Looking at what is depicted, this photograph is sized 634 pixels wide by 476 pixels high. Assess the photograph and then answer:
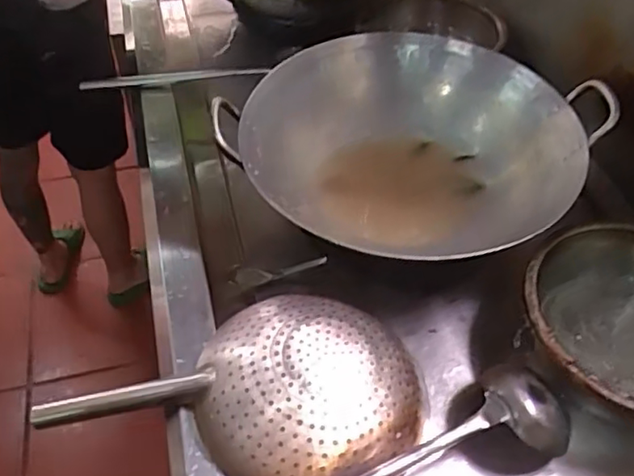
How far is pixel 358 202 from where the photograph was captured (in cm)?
98.1

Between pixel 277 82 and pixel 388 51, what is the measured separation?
212mm

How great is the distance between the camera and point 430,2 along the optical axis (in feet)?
4.15

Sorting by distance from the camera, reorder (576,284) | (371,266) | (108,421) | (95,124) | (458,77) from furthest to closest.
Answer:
(108,421)
(95,124)
(458,77)
(371,266)
(576,284)

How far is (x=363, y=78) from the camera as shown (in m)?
1.06

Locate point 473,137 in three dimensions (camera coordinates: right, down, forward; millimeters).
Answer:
(260, -166, 1015)

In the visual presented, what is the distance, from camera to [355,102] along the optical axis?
41.62 inches

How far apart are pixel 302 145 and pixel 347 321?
375 millimetres

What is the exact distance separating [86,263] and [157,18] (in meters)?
0.91

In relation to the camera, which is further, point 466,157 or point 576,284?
point 466,157

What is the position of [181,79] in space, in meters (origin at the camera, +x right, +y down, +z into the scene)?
(-0.259, -0.303, 1.159)

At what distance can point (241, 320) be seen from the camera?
2.577 feet

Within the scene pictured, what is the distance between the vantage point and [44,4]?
42.77 inches

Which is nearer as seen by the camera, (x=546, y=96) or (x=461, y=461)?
(x=461, y=461)

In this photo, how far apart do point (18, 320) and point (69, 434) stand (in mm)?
367

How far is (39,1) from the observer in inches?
42.28

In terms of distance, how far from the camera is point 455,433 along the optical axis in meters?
0.70

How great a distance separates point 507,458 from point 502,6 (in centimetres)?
104.0

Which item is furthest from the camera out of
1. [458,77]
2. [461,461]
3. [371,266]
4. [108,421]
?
[108,421]

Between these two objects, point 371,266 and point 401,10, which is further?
point 401,10

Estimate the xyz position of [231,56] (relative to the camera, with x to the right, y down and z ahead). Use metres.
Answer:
(-0.204, -0.431, 1.444)

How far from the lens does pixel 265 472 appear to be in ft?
2.21

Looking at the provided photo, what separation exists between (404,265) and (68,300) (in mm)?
1237
